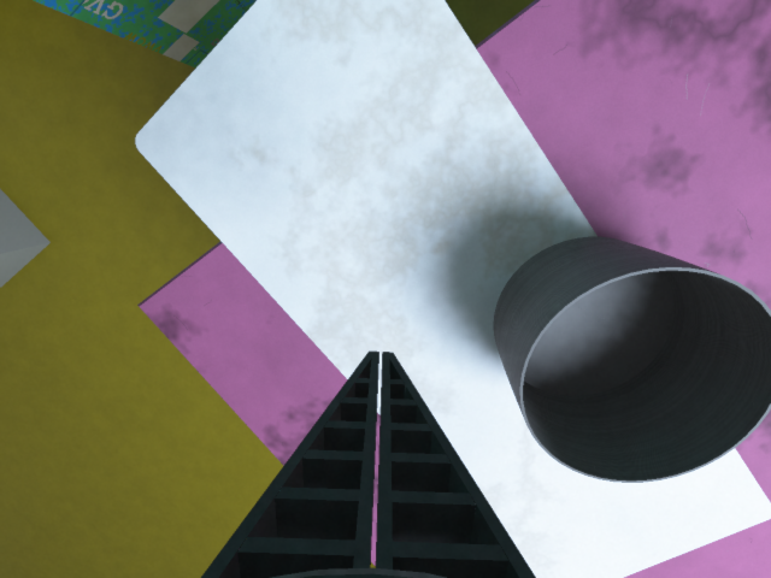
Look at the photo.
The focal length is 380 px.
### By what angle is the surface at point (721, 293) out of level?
Approx. 90°.

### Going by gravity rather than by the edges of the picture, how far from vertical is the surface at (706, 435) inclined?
Approx. 0°.

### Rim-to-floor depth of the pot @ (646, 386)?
Approx. 0.077 metres.

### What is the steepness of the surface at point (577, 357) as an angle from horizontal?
Approx. 0°.

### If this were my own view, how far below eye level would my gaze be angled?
Approx. 71°.

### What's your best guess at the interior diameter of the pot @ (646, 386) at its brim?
Approx. 0.119 metres.

